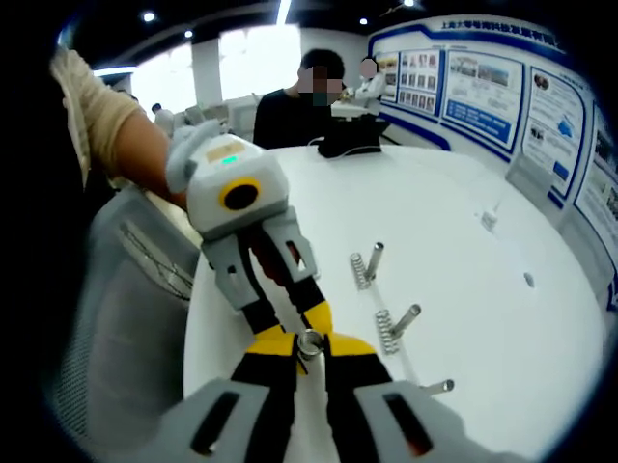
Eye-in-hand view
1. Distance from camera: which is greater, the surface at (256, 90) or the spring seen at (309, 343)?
the surface at (256, 90)
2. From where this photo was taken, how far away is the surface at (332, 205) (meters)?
0.387 metres
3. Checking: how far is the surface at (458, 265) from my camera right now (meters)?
0.269 metres
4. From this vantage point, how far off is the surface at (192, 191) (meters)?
0.104 metres
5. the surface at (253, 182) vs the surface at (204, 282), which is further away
the surface at (204, 282)
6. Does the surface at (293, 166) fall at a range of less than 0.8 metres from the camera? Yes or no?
yes
